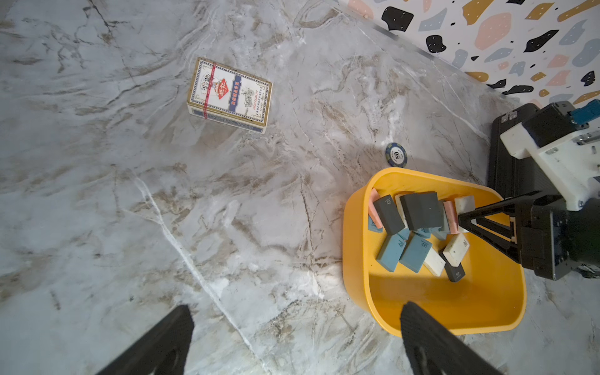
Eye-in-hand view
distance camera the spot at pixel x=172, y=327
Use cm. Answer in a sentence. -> Measured from the camera, the spot at pixel x=172, y=327 is 8.1cm away.
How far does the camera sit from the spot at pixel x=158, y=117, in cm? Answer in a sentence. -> In camera coordinates, the spot at pixel x=158, y=117 has a depth of 23.2cm.
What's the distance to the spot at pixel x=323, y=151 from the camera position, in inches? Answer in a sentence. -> The spot at pixel x=323, y=151 appears at a camera distance of 11.4in.
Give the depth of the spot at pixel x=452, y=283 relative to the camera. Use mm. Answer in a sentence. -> The spot at pixel x=452, y=283 appears at a camera distance of 312mm.
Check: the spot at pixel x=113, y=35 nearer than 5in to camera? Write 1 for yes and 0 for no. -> 0
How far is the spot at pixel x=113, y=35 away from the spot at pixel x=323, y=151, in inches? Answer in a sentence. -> The real-world distance between the spot at pixel x=113, y=35 and the spot at pixel x=323, y=151 is approximately 10.6in.
